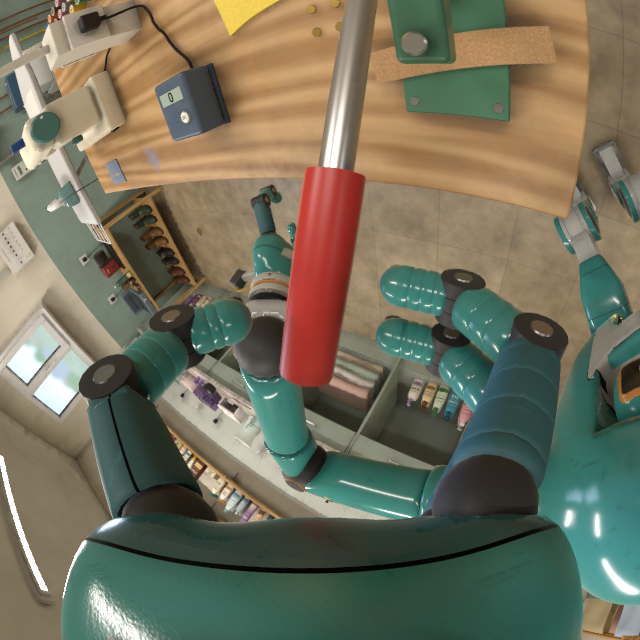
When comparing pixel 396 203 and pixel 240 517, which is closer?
pixel 396 203

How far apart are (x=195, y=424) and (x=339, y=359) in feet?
4.83

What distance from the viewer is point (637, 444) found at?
152 mm

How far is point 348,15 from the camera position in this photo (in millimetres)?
80

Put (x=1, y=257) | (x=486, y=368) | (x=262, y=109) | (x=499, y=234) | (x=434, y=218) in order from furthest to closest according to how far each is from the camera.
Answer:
(x=1, y=257) → (x=434, y=218) → (x=499, y=234) → (x=262, y=109) → (x=486, y=368)

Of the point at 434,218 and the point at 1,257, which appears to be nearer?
the point at 434,218

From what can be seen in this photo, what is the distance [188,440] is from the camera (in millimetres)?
2372

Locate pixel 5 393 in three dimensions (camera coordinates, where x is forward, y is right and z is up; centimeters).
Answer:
(160.6, -279.6, -65.3)

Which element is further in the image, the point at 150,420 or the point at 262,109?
the point at 262,109

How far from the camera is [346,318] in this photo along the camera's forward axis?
2123 mm

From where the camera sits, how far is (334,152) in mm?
100

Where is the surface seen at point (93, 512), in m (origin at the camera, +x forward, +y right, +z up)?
(1.729, -1.948, -1.656)

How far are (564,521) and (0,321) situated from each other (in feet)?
10.45

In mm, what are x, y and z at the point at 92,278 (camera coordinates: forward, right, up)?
(2229, -2082, 380)

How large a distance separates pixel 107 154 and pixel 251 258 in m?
1.51

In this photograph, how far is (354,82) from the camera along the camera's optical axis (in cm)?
9.0

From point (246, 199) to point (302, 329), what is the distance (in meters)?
1.90

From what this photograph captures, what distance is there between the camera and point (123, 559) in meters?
0.03

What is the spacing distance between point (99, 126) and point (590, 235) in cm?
127.0

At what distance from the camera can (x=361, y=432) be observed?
167.6 centimetres

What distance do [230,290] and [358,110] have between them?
289.1cm

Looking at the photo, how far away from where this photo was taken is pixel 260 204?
0.38 m

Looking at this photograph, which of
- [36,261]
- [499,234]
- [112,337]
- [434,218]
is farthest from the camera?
[112,337]
